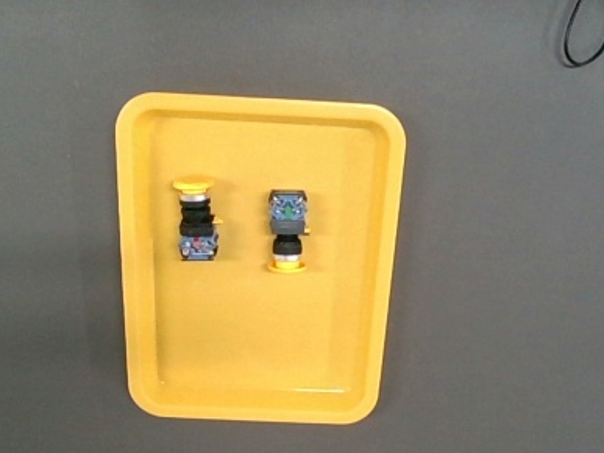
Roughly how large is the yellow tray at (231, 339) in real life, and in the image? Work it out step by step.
True size ≈ 33.5 cm
Edges: (247, 418), (262, 98)
Size in pixels = √((262 - 247)² + (418 - 98)²) = 320 px
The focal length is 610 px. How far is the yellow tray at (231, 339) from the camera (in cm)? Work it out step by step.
Distance = focal length × true size / size in pixels = 610 × 33.5 / 320 = 63.9 cm
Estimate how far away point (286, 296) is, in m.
0.635
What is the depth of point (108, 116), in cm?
57.6
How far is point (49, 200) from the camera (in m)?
0.604
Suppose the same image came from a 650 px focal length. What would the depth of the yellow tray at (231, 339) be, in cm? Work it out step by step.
Distance = focal length × true size / size in pixels = 650 × 33.5 / 320 = 68.0 cm
